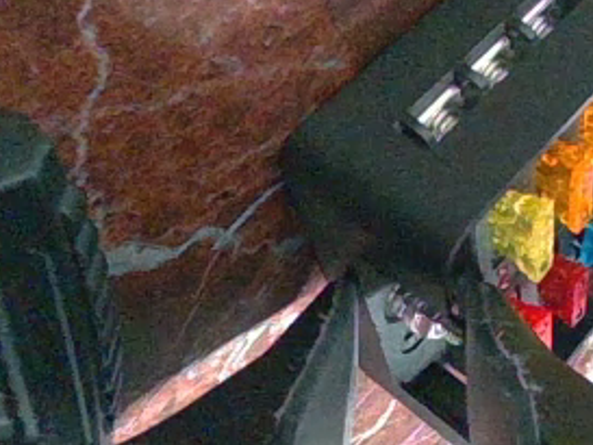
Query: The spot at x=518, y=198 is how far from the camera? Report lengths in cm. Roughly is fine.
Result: The spot at x=518, y=198 sits about 13 centimeters away.
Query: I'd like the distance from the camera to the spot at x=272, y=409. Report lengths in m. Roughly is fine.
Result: I'd estimate 0.09 meters.
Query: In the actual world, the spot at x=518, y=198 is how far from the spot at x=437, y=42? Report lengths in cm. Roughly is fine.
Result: That's roughly 3 centimeters.
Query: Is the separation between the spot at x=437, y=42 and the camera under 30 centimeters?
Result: yep
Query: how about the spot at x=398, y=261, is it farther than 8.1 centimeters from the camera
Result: yep
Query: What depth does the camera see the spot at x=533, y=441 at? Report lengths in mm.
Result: Depth: 77 millimeters.
